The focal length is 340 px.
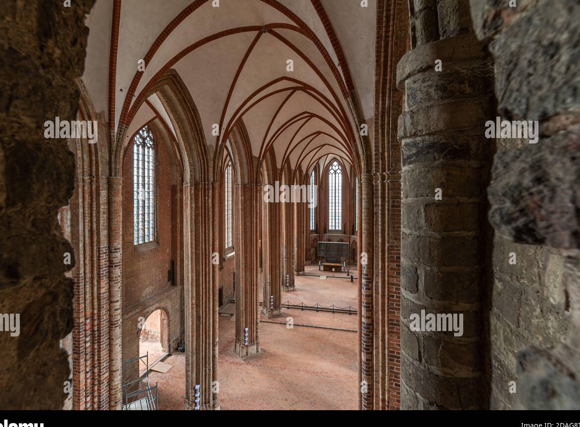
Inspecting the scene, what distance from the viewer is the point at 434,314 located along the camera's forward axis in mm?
1671

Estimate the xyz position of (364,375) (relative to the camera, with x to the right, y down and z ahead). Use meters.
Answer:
(1.31, 2.84, 5.93)

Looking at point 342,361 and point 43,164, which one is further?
point 342,361

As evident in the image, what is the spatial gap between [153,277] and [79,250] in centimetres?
638

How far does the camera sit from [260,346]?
12.4 m

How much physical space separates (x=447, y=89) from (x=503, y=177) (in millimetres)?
688

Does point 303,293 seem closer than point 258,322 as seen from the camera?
No

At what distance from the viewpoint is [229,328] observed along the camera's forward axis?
14.4m

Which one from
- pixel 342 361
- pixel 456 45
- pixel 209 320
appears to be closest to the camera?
pixel 456 45

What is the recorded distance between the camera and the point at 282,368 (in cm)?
1097

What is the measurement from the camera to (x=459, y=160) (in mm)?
1655

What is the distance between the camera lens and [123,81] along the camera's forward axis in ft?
21.0

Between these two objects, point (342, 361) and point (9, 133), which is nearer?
point (9, 133)

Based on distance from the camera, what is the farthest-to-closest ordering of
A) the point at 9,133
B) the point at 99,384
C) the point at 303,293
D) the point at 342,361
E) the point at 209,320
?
the point at 303,293
the point at 342,361
the point at 209,320
the point at 99,384
the point at 9,133

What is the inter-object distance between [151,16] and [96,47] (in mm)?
1165

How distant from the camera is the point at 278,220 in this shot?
16701mm

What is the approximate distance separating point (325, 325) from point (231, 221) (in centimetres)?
728

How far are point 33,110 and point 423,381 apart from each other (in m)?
2.01

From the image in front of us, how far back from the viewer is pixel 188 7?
21.1 feet

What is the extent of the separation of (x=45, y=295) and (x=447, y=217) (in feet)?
5.59

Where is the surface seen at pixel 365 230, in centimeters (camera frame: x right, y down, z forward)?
(138, 31, 617)

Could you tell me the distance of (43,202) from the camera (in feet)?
3.77

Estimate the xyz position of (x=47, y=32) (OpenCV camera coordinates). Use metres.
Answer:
(-0.83, -0.62, 1.18)
